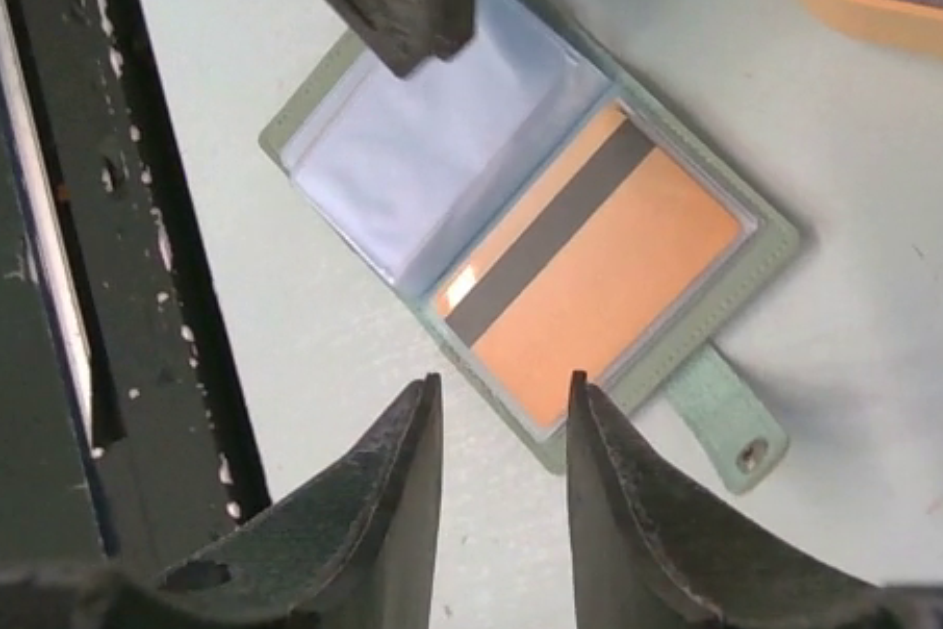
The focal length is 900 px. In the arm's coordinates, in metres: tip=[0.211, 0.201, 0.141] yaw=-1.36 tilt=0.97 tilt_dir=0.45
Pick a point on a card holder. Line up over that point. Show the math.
Card holder: at (519, 188)
Where the gripper would land: (640, 371)
Offset right in the picture ≈ -0.038 m
Offset up in the picture ≈ 0.057 m
Picture right, in the arm's axes = (cos(yaw), sin(yaw)) = (cos(-1.36), sin(-1.36)) = (0.209, -0.978)
Picture up, in the arm's axes = (-sin(yaw), cos(yaw)) = (0.978, 0.209)
Move = offset right × picture right + offset up × picture up = -0.038 × (0.209, -0.978) + 0.057 × (0.978, 0.209) = (0.048, 0.049) m
Target = tip + move = (0.211, 0.201) + (0.048, 0.049) = (0.259, 0.250) m
Distance to move = √(0.048² + 0.049²) = 0.069 m
Lined up before moving (within 0.02 m)? 0.069 ≥ 0.02, so no
